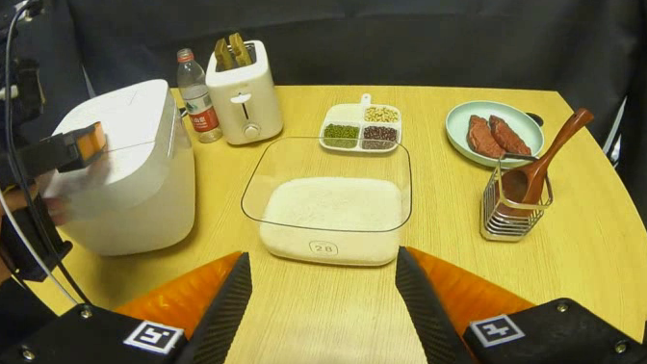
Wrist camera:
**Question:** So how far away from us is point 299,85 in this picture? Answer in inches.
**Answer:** roughly 34.1 inches

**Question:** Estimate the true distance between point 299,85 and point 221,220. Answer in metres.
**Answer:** roughly 0.555 metres

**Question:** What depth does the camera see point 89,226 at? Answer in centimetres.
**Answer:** roughly 33.4 centimetres

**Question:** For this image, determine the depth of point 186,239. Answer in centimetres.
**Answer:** roughly 46.1 centimetres

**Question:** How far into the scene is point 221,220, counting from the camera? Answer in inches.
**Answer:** roughly 19.2 inches

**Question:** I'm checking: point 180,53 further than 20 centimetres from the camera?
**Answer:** yes

